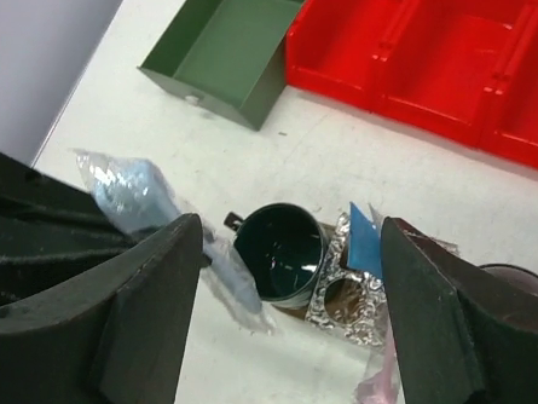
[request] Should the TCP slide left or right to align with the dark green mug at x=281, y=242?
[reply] left
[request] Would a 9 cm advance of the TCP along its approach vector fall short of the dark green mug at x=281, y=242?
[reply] yep
